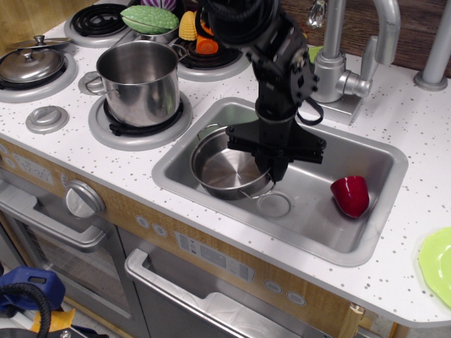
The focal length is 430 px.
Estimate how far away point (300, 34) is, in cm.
32.4
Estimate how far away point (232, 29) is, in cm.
27.2
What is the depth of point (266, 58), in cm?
30.9
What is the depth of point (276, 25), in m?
0.30
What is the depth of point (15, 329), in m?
0.26
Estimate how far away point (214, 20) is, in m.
0.28
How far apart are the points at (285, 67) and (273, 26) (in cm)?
6.4
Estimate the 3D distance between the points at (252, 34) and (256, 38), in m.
0.003
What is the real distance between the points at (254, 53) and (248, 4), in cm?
5.0
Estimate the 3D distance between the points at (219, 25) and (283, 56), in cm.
6.6
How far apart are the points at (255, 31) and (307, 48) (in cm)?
9.0
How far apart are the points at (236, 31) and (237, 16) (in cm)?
1.9
